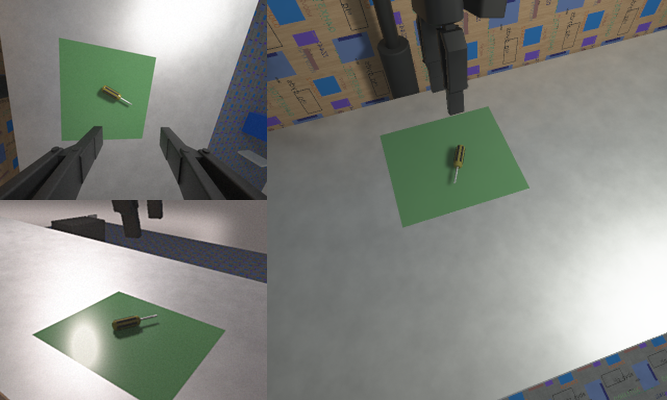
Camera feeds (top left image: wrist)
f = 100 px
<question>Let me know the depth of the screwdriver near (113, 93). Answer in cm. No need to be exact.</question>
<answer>28 cm.</answer>
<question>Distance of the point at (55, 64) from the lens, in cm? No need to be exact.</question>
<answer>25 cm.</answer>
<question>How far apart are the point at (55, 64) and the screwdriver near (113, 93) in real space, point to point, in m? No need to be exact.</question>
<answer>0.15 m.</answer>
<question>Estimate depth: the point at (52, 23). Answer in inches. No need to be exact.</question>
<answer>9 in.</answer>
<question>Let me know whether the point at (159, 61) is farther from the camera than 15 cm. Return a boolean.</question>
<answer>True</answer>
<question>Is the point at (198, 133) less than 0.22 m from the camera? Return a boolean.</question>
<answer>False</answer>
